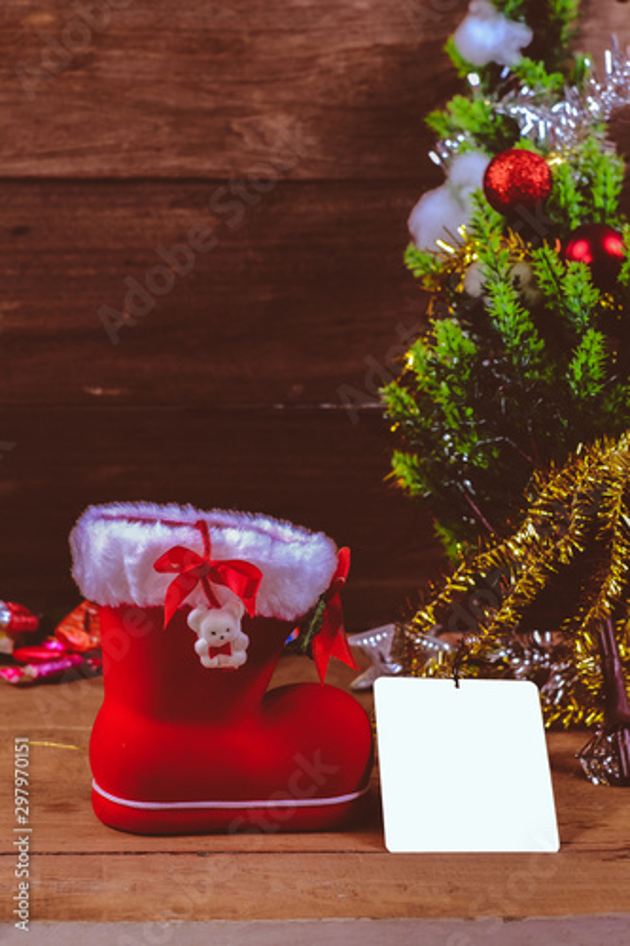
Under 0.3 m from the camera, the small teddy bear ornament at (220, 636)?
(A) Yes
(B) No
B
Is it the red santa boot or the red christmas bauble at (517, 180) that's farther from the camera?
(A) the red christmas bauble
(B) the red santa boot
A
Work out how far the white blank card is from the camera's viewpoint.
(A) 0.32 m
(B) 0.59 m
B
